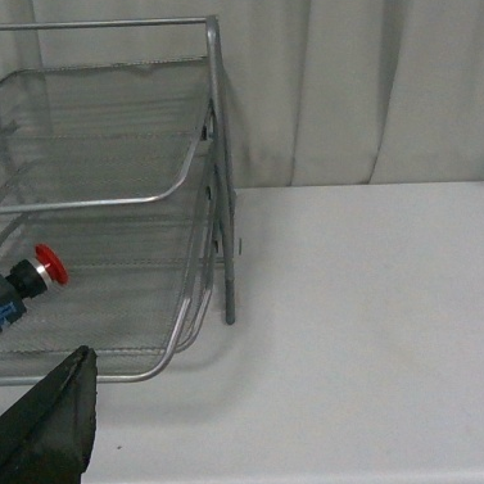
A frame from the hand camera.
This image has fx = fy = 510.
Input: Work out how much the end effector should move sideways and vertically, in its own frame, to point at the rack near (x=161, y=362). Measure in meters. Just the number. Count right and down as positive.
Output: [-0.060, 0.159]
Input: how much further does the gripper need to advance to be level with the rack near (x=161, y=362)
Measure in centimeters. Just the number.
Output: 15.9
